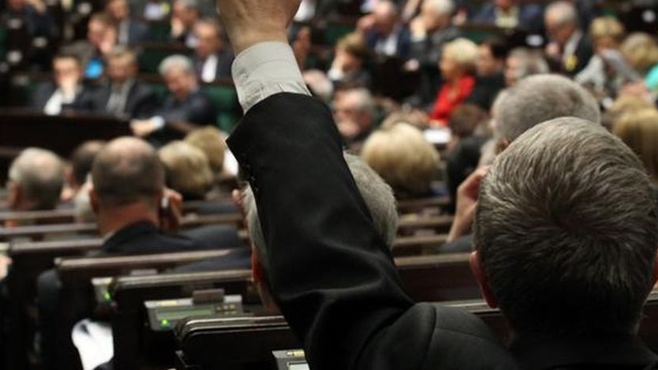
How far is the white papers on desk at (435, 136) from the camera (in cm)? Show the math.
Edges: (424, 136), (451, 136)
True size ≈ 15.4 cm
Size in pixels = 451 − 424 = 27 px
Focal length ≈ 1650 px
Depth = focal length × true size / size in pixels = 1650 × 15.4 / 27 = 941.1 cm
